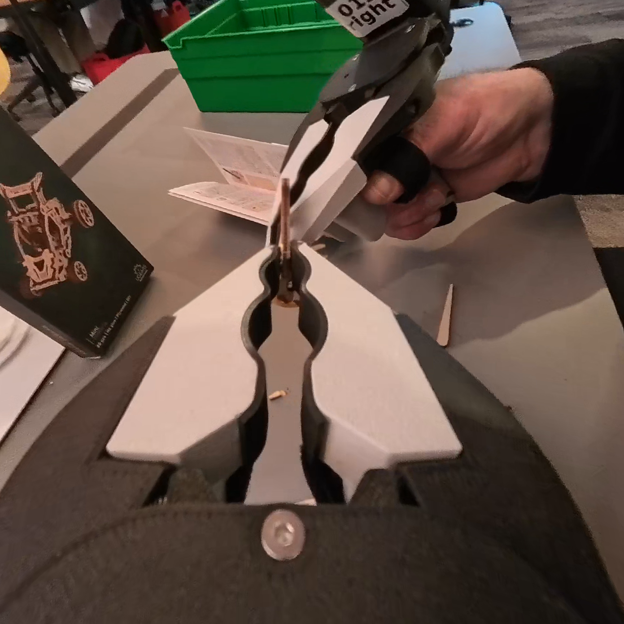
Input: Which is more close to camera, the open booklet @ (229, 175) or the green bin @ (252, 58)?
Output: open booklet
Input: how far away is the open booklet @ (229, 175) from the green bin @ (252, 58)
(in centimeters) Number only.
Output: 18.1
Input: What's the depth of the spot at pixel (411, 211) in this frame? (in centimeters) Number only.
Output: 23.3
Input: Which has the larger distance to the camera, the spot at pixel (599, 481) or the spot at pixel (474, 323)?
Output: spot at pixel (474, 323)
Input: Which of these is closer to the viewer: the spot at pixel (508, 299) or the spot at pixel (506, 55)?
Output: spot at pixel (508, 299)
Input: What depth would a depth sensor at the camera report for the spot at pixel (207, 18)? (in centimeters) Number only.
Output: 49.7
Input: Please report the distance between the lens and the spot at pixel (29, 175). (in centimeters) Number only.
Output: 22.0
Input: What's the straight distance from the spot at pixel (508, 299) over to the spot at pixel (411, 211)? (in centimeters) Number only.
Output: 9.6
